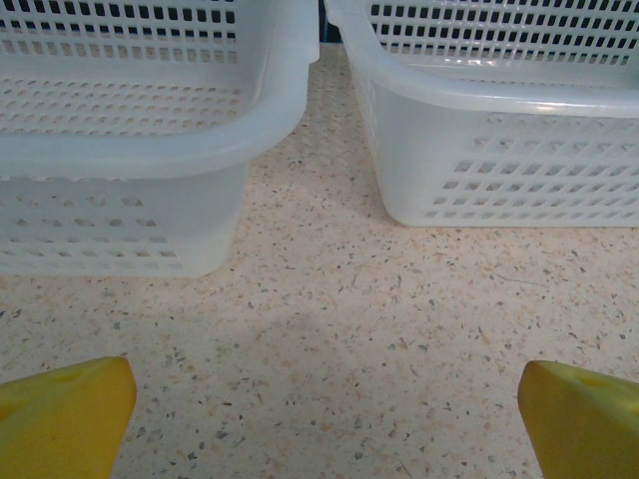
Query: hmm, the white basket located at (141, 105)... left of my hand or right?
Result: Left
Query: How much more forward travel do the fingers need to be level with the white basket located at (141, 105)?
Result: Approx. 22.6 cm
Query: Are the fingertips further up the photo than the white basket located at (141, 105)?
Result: No
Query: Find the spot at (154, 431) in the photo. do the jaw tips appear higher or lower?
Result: Higher
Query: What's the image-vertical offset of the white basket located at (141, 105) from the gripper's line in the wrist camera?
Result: 3.2 cm up
